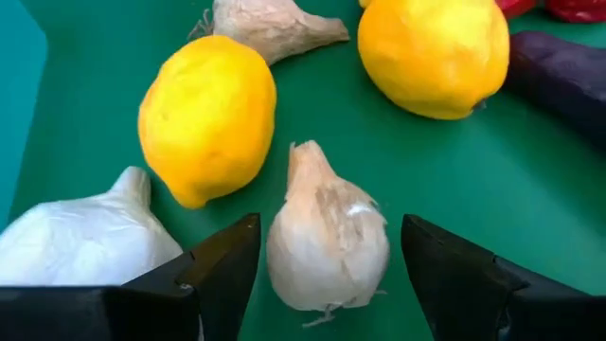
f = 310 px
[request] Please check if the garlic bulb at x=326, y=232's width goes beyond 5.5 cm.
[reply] no
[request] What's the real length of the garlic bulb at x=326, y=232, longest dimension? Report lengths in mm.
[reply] 58 mm
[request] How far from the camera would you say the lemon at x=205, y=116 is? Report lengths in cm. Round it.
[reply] 10 cm
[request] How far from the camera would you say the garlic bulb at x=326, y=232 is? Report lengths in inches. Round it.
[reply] 4 in
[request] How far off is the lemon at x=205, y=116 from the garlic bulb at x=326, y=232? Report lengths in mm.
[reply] 51 mm
